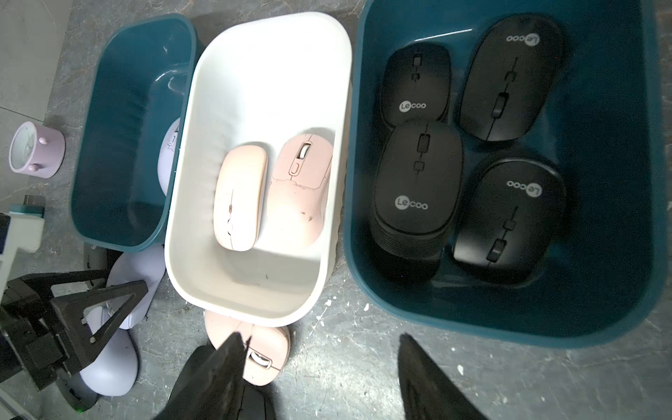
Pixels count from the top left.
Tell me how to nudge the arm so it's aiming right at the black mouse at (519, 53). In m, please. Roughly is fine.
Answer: Right: 0.14 m, up: 0.11 m
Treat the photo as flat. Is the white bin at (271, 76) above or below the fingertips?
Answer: Above
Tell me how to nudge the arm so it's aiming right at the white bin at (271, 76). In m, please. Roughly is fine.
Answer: Left: 0.06 m, up: 0.09 m
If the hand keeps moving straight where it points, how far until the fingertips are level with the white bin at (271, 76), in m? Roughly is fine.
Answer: Approximately 0.22 m
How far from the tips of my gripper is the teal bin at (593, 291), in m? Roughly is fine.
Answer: Approximately 0.17 m
